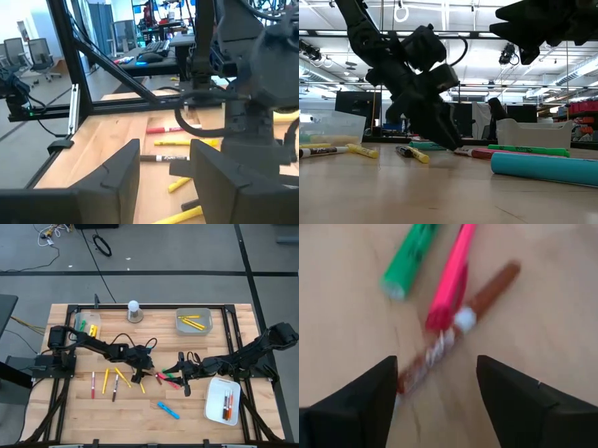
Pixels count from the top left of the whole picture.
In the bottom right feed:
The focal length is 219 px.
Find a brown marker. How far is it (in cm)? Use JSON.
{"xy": [461, 323], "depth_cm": 12.1}
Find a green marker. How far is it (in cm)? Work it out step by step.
Position in the image: (414, 249)
Opposite edges: (402, 243), (425, 254)
Span in pixels = √((425 − 402)² + (254 − 243)²) = 25 px
Physical span ≈ 1.7 cm
Distance = focal length × physical span / span in pixels = 219 × 1.7 / 25 = 14.9 cm
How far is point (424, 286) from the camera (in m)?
0.143
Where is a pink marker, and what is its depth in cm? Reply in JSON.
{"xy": [455, 270], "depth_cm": 12.8}
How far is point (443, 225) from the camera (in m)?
0.165
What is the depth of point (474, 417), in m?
0.107
